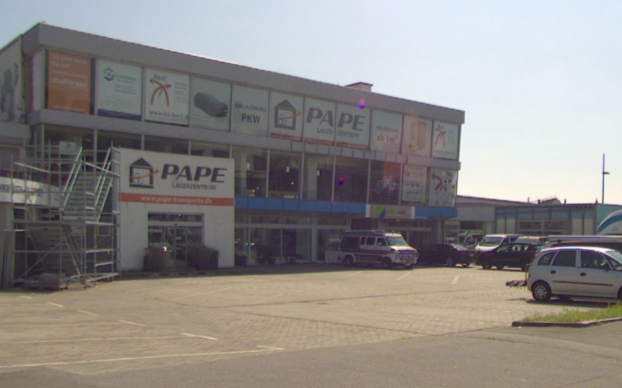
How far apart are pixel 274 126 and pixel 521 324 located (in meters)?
27.1

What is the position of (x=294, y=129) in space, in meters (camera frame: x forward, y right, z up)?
(39.66, -0.98, 3.61)

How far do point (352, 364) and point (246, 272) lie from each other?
85.4ft

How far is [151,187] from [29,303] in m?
14.2

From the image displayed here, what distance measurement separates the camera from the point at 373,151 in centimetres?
4386

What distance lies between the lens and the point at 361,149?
43.2 m

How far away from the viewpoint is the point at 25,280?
24259 mm

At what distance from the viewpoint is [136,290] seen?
23436 millimetres

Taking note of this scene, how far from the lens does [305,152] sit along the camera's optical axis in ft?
132

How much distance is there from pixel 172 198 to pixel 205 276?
13.7ft

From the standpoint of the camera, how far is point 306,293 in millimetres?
23071

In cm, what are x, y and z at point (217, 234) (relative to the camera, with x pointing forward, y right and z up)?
(3465, -486, -202)

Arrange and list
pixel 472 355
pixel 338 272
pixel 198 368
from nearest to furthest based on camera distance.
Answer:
pixel 198 368
pixel 472 355
pixel 338 272

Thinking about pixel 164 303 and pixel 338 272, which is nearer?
pixel 164 303

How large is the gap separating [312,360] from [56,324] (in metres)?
8.09

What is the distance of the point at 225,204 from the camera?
35.0m

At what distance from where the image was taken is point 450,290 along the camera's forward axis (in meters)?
24.9

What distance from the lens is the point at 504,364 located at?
840 centimetres

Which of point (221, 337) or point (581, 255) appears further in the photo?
point (581, 255)

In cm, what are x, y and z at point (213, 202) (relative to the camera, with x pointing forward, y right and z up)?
(3464, -502, -44)

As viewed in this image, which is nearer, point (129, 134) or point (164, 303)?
point (164, 303)

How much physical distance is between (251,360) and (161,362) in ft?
4.60

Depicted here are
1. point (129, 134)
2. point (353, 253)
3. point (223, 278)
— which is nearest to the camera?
point (223, 278)
